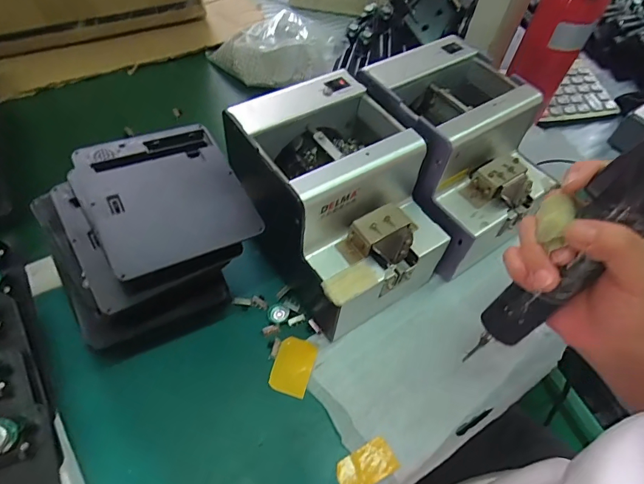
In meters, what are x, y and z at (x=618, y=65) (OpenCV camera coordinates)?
(0.449, -0.267, 0.646)

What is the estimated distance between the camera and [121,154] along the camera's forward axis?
1.167 feet

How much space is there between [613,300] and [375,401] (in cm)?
19.7

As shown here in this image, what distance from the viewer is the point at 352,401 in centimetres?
36.3

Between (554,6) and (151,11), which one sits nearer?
(554,6)

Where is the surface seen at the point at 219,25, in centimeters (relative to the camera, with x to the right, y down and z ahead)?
(-17.5, -36.8, 72.3)

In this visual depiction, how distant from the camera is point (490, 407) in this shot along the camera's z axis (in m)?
0.37

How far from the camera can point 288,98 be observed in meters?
0.37

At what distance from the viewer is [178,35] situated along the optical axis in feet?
2.24

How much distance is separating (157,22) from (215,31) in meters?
0.10

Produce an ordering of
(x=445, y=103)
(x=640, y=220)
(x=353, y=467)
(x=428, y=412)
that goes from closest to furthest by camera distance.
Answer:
(x=640, y=220) < (x=353, y=467) < (x=428, y=412) < (x=445, y=103)

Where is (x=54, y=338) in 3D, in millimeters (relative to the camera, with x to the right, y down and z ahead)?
(-221, 79, 351)

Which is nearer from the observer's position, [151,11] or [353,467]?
[353,467]

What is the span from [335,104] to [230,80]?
338mm

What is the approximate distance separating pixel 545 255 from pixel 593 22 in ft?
1.03

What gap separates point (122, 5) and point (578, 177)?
0.65m

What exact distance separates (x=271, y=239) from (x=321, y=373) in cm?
14.5

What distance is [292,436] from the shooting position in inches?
13.71

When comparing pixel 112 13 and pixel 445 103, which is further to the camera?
pixel 112 13

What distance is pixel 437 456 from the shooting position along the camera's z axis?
1.135 feet

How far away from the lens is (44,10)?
57.5 centimetres

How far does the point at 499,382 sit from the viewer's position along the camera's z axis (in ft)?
1.28

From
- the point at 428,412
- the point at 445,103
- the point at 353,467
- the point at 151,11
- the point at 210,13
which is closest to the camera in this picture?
the point at 353,467
